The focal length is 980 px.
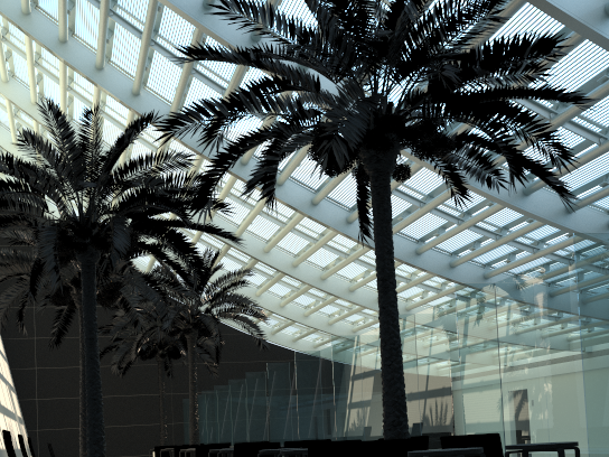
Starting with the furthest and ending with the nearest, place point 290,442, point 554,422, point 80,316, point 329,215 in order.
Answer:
point 329,215 → point 80,316 → point 290,442 → point 554,422

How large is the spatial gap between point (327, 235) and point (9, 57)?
32.4 ft

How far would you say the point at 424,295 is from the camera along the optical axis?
29116 mm

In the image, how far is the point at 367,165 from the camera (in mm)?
11975

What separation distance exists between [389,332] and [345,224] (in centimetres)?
1263

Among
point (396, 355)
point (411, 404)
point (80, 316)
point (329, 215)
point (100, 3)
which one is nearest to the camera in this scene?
point (396, 355)

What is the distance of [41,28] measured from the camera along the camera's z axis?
2342cm

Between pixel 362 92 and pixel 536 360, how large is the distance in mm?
3743

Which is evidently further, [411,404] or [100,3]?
[100,3]

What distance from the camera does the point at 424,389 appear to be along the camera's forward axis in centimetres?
1367

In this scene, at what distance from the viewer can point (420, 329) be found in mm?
13888

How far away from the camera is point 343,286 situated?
30127 millimetres

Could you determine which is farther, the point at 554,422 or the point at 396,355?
the point at 396,355

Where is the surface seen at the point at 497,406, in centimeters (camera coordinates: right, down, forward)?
(225, 206, 1113)

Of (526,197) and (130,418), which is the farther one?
(130,418)

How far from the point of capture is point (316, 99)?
13268 millimetres

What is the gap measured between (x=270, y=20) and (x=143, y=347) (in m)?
25.8

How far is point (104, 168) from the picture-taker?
54.1 feet

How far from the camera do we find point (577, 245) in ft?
28.3

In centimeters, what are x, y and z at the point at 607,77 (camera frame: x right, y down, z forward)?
(439, -218, 1419)

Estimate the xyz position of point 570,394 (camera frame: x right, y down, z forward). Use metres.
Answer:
(2.69, 1.67, 9.58)

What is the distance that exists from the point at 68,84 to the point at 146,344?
12267 mm

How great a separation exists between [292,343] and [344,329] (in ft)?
20.1
